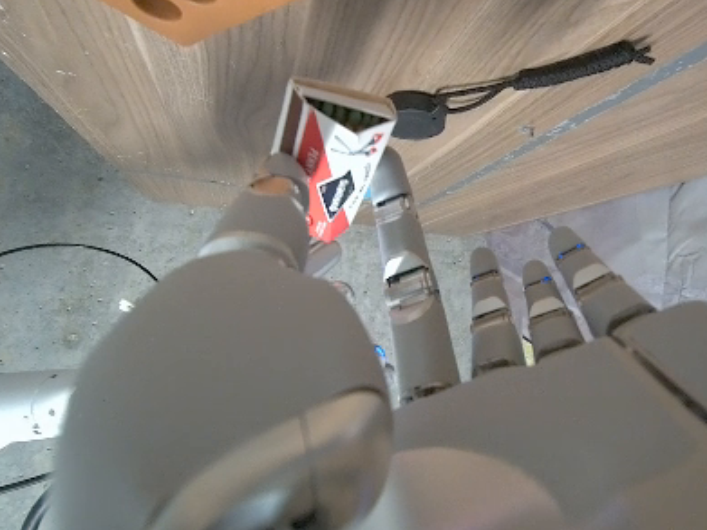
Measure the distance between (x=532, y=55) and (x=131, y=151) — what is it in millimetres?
516

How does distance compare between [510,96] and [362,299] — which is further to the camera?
[362,299]

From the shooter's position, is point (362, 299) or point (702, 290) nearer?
point (702, 290)

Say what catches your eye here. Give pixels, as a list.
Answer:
- black cable (521, 80)

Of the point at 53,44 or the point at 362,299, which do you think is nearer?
the point at 53,44

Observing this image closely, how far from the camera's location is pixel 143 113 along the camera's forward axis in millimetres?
461

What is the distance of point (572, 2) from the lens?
0.216 metres

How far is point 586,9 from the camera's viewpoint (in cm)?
21.9

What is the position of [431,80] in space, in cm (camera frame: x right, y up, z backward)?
(6.5, 13.7, -32.0)

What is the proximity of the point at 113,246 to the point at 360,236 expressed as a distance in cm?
49.2

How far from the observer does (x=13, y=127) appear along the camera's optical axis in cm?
87.9

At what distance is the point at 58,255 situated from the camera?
2.891ft

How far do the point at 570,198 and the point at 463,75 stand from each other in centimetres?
39.4

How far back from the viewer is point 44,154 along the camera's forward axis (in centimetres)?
88.6

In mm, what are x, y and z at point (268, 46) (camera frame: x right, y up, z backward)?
(-57, 144, -309)

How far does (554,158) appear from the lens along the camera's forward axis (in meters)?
0.447

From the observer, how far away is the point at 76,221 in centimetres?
89.1

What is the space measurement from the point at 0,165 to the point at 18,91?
13.1cm
